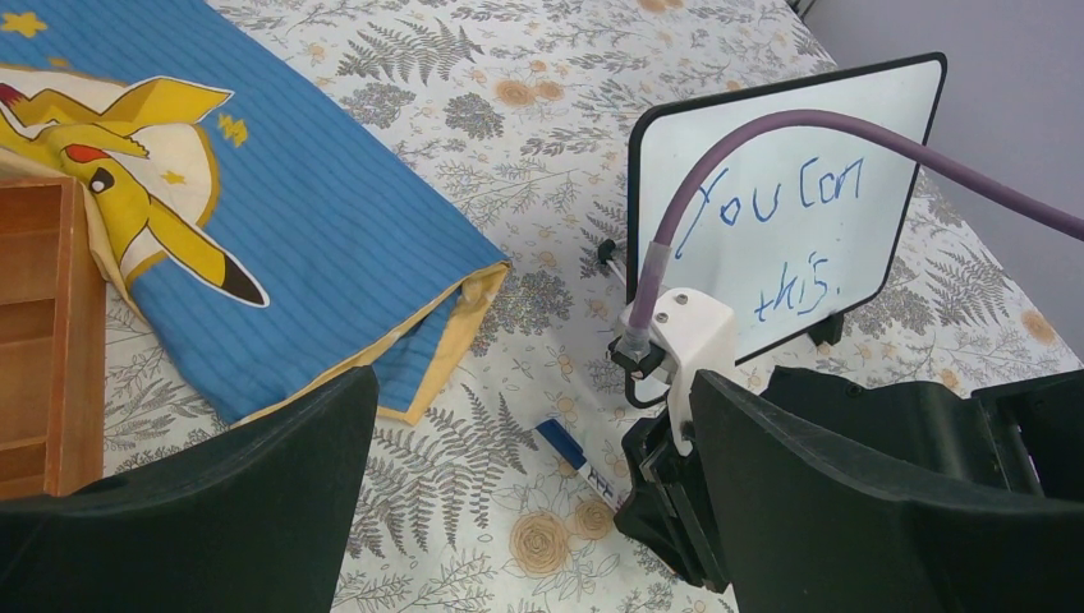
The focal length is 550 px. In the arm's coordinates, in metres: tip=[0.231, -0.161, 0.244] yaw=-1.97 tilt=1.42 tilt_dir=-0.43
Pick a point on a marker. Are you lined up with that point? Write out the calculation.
Marker: at (555, 434)
Where the gripper would land, going straight down: (451, 529)
Gap right in the picture ~ 0.067 m
Gap up in the picture ~ 0.065 m
Picture right, in the arm's axes = (cos(yaw), sin(yaw)) = (cos(-1.97), sin(-1.97)) = (-0.389, -0.921)
Picture up, in the arm's axes = (-sin(yaw), cos(yaw)) = (0.921, -0.389)
Move = gap right * picture right + gap up * picture up = 0.067 * (-0.389, -0.921) + 0.065 * (0.921, -0.389) = (0.034, -0.087) m
Target = tip + move = (0.231, -0.161) + (0.034, -0.087) = (0.265, -0.248) m
Distance to move = sqrt(0.034**2 + (-0.087)**2) = 0.093 m
Lined up (within 0.02 m)? 0.093 >= 0.02, so no
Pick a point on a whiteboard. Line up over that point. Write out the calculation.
Whiteboard: at (791, 222)
Where the gripper would land, going straight down: (451, 529)
Gap right in the picture ~ 0.215 m
Gap up in the picture ~ 0.199 m
Picture right, in the arm's axes = (cos(yaw), sin(yaw)) = (cos(-1.97), sin(-1.97)) = (-0.389, -0.921)
Picture up, in the arm's axes = (-sin(yaw), cos(yaw)) = (0.921, -0.389)
Move = gap right * picture right + gap up * picture up = 0.215 * (-0.389, -0.921) + 0.199 * (0.921, -0.389) = (0.100, -0.275) m
Target = tip + move = (0.231, -0.161) + (0.100, -0.275) = (0.331, -0.436) m
Distance to move = sqrt(0.100**2 + (-0.275)**2) = 0.293 m
Lined up to begin with (within 0.02 m)? 0.293 >= 0.02, so no
